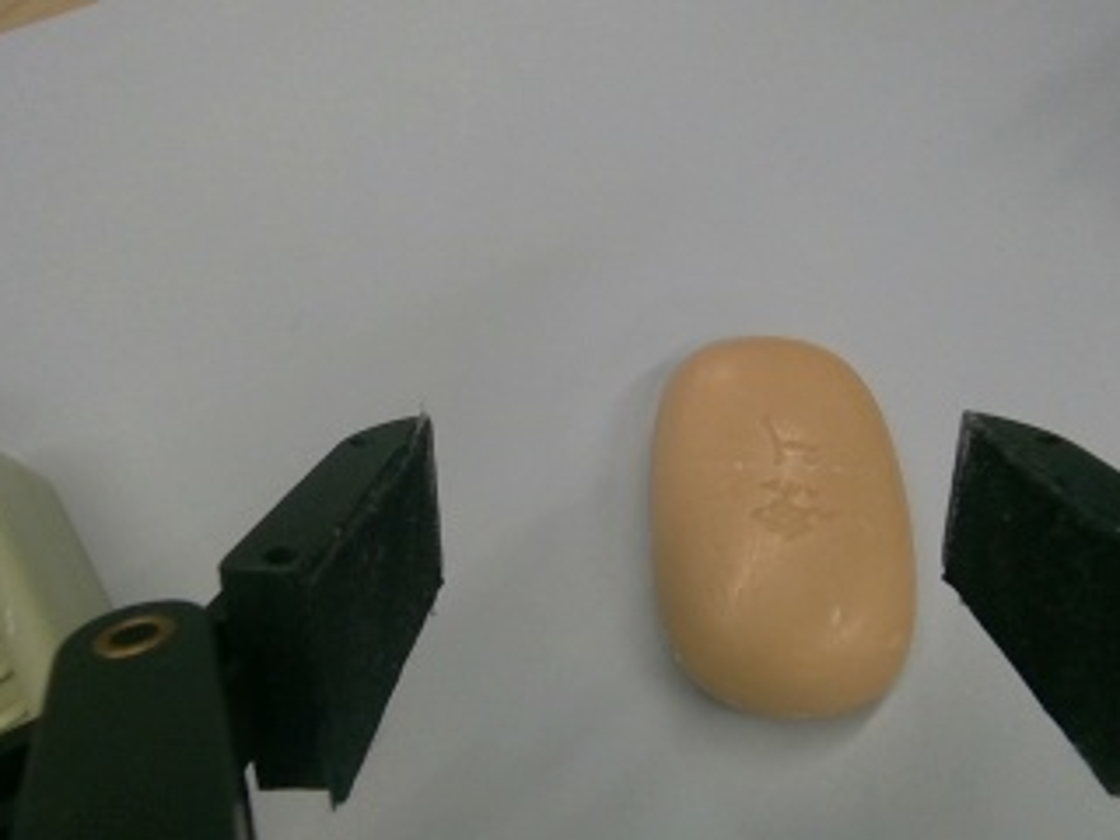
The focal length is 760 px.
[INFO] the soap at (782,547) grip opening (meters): 0.055
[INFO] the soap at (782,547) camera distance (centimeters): 15.8
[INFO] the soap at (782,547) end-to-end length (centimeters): 8.7
